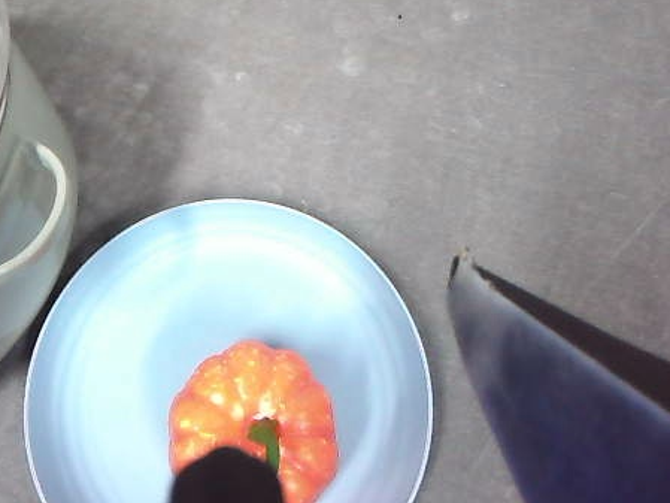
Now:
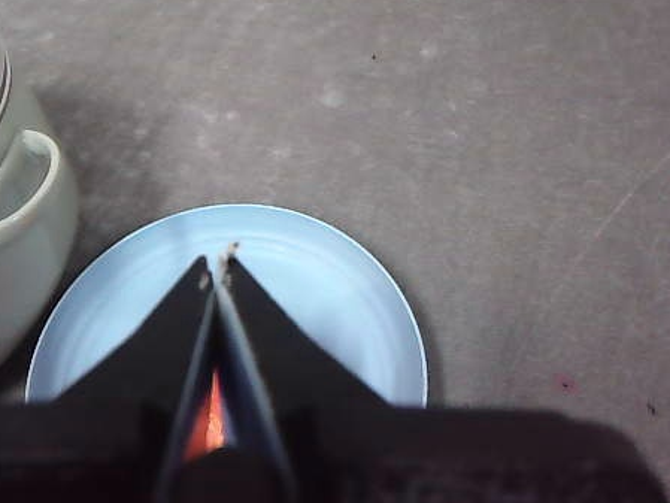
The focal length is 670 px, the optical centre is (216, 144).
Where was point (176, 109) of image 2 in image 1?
[181, 62]
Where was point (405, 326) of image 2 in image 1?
[411, 352]
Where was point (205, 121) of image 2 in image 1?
[212, 81]
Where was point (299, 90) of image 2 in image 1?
[315, 51]
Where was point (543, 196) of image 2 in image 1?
[564, 208]
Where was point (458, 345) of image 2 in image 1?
[462, 369]
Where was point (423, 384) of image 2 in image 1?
[427, 422]
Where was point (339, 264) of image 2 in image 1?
[349, 274]
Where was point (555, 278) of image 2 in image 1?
[566, 303]
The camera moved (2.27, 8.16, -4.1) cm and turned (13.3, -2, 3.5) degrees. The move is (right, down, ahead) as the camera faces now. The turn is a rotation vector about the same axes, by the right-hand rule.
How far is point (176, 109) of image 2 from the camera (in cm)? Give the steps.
In image 1: (181, 62)
Lens distortion: small
Without the rotation = (181, 62) rotated by (-13.3, 2, -3.5) degrees = (204, 220)
Disparity in y = 220 - 109 = 111 px
Pixels from centre = 220 - 144 = 76 px
Depth = (focal length * move down - pixels from centre * move ahead) / disparity = (670 * 8.16 - 76 * (-4.1)) / 111 = (5467.2 - (-311.6)) / 111 = 5778.8 / 111 = 52.1 cm
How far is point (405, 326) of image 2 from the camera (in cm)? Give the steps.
In image 1: (411, 352)
Lens distortion: small
Without the rotation = (411, 352) rotated by (-13.3, 2, -3.5) degrees = (478, 528)
Disparity in y = 528 - 326 = 202 px
Pixels from centre = 528 - 144 = 384 px
Depth = (focal length * move down - pixels from centre * move ahead) / disparity = (670 * 8.16 - 384 * (-4.1)) / 202 = (5467.2 - (-1574.4)) / 202 = 7041.6 / 202 = 34.9 cm
